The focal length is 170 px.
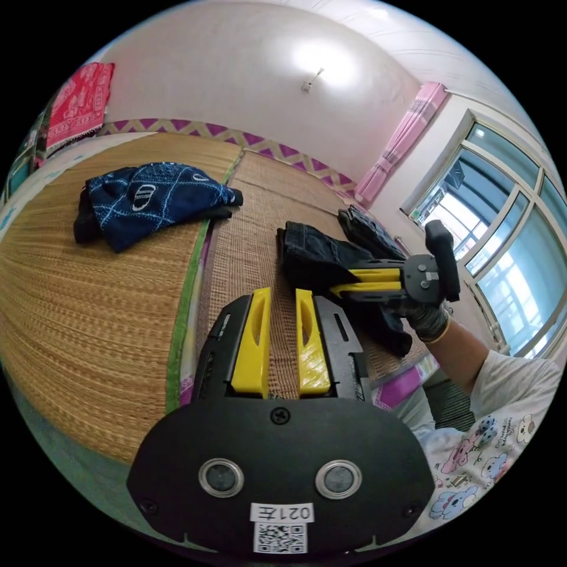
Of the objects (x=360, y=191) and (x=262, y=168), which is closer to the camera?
(x=262, y=168)

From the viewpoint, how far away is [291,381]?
25.4 cm

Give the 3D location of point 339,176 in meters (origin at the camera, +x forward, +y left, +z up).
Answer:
(2.045, -0.775, 1.617)

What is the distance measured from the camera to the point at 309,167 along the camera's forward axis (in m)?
1.905

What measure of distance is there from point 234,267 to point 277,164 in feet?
5.407

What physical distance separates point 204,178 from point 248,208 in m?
0.203

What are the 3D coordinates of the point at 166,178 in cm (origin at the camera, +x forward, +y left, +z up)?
(31.4, 31.2, 28.9)

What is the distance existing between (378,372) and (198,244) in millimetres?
526

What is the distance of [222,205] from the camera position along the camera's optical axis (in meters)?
0.421

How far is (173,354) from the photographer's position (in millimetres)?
192

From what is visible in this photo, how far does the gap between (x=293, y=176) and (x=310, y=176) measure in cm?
54.8

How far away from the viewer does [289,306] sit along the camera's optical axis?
356mm

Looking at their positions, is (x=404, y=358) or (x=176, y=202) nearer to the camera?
(x=176, y=202)

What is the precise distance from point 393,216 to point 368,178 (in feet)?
2.052

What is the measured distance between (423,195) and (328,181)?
1299 millimetres

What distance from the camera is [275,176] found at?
103.2 cm

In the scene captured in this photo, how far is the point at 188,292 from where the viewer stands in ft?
0.860

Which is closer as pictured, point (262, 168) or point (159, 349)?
point (159, 349)

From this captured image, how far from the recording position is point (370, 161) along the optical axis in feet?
6.027

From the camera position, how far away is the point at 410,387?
37.3 cm

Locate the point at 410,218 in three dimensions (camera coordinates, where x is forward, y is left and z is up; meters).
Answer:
(1.487, -1.415, 0.795)

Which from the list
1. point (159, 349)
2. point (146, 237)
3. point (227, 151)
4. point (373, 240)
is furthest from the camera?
point (227, 151)

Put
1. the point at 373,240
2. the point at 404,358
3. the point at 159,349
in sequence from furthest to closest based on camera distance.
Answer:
the point at 373,240, the point at 404,358, the point at 159,349
